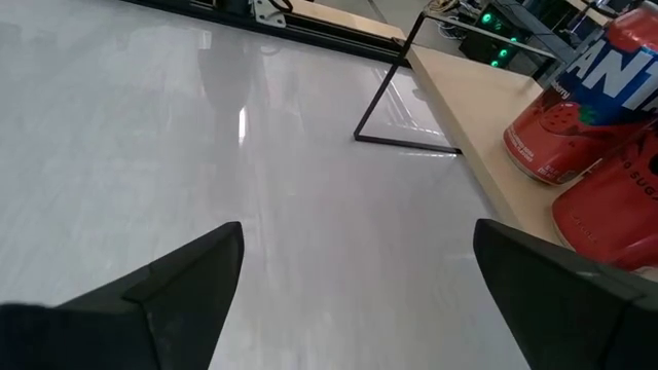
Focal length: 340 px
Distance from the fingertips to the red soda can at <607, 210>: 18.6 centimeters.
